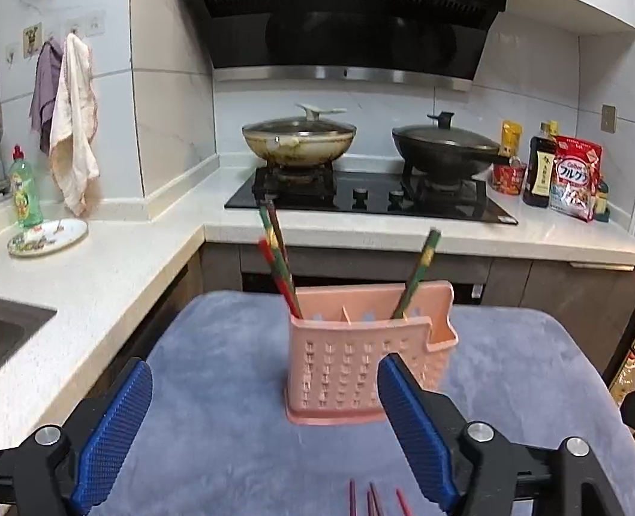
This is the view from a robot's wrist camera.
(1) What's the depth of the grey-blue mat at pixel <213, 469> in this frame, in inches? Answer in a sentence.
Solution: The range from the camera to the grey-blue mat at pixel <213, 469> is 12.6 inches.
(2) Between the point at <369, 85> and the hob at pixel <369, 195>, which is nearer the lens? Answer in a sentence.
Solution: Between the hob at pixel <369, 195> and the point at <369, 85>, the one more in the foreground is the hob at pixel <369, 195>.
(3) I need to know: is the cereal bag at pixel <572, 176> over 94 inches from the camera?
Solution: no
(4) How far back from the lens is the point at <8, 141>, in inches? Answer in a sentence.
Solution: The camera is separated from the point at <8, 141> by 27.5 inches.
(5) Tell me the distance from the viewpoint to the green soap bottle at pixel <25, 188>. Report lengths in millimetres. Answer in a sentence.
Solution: In this image, the depth of the green soap bottle at pixel <25, 188> is roughly 710 millimetres.
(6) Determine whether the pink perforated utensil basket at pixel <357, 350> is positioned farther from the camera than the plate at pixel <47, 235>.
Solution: no
